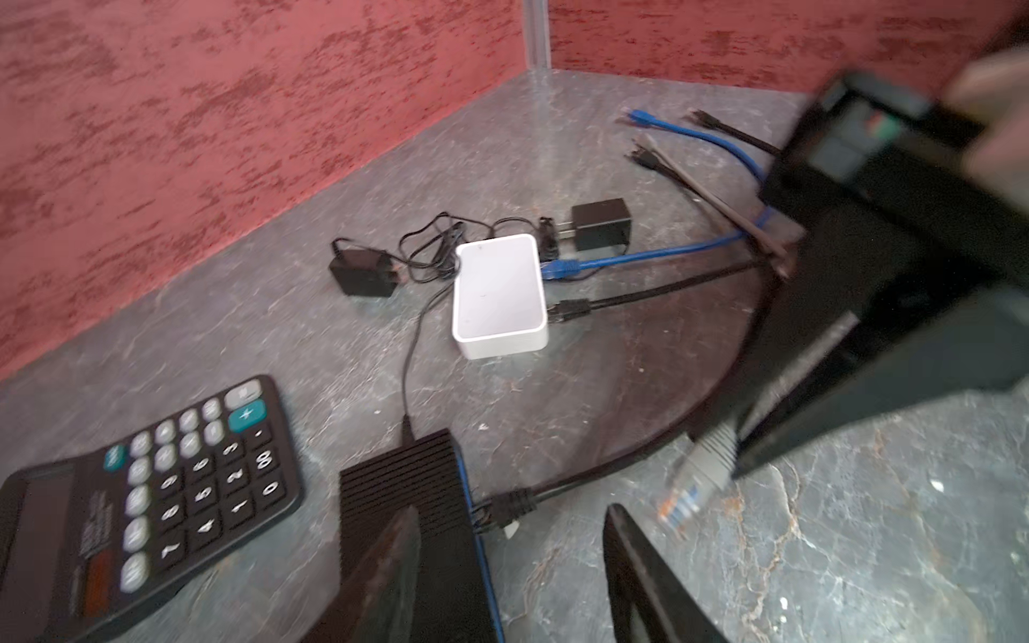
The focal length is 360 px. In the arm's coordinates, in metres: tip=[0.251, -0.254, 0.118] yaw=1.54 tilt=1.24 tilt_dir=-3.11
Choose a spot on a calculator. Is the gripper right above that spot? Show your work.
Calculator: at (119, 518)
Where the gripper would land: (549, 604)
Gap right in the image ≈ -0.244 m
Gap up in the image ≈ 0.041 m
Image right, in the arm's axes = (cos(yaw), sin(yaw)) = (cos(1.54), sin(1.54)) = (0.031, 1.000)
Image up, in the arm's axes = (-sin(yaw), cos(yaw)) = (-1.000, 0.031)
Move = gap right × image right + gap up × image up = -0.244 × (0.031, 1.000) + 0.041 × (-1.000, 0.031) = (-0.049, -0.243) m
Target = tip + move = (0.251, -0.254) + (-0.049, -0.243) = (0.202, -0.497) m
Distance to move = √((-0.049)² + (-0.243)²) = 0.248 m
Lined up (within 0.02 m)? 0.248 ≥ 0.02, so no
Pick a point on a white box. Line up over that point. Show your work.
White box: at (498, 284)
Where the gripper would land: (549, 604)
Gap right in the image ≈ -0.021 m
Gap up in the image ≈ 0.189 m
Image right, in the arm's axes = (cos(yaw), sin(yaw)) = (cos(1.54), sin(1.54)) = (0.031, 1.000)
Image up, in the arm's axes = (-sin(yaw), cos(yaw)) = (-1.000, 0.031)
Move = gap right × image right + gap up × image up = -0.021 × (0.031, 1.000) + 0.189 × (-1.000, 0.031) = (-0.190, -0.015) m
Target = tip + move = (0.251, -0.254) + (-0.190, -0.015) = (0.061, -0.269) m
Distance to move = √((-0.190)² + (-0.015)²) = 0.191 m
Lined up to begin with (within 0.02 m)? 0.191 ≥ 0.02, so no
